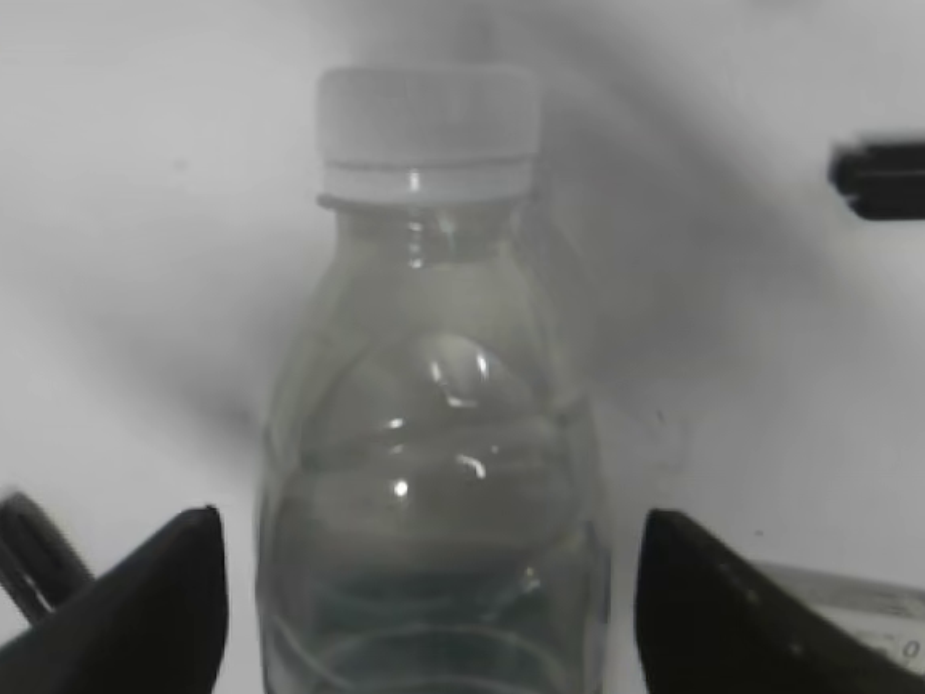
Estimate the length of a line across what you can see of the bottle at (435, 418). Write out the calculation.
True span ≈ 6.5 cm
Edges: (268, 418), (590, 418)
Span in pixels = 590 − 268 = 322 px
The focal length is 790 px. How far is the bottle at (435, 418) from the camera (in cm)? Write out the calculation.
Distance = focal length × true span ÷ span in pixels = 790 × 6.5 ÷ 322 = 15.9 cm
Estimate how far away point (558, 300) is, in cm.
15.0
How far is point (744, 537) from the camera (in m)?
0.167
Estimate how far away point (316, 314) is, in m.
0.152
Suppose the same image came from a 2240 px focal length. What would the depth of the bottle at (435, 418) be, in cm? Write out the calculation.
Distance = focal length × true span ÷ span in pixels = 2240 × 6.5 ÷ 322 = 45.2 cm
